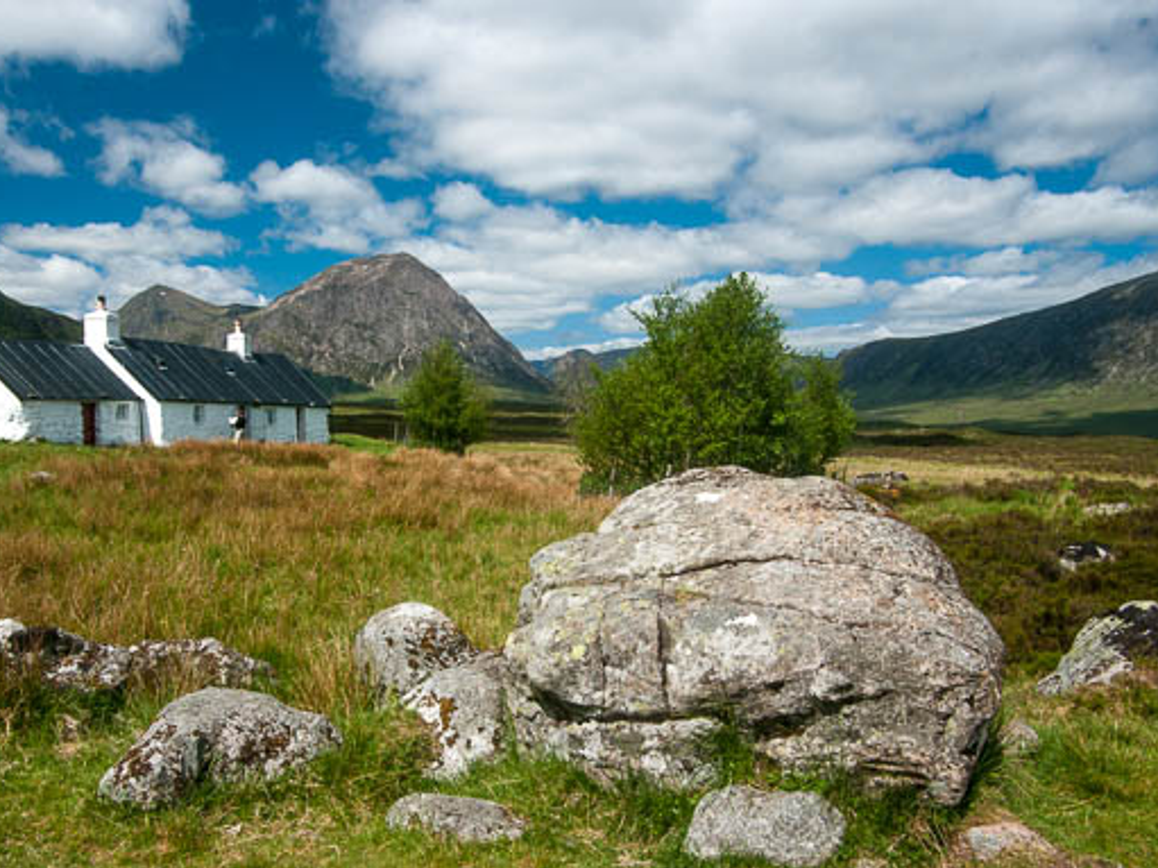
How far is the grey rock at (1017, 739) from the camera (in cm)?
579.7
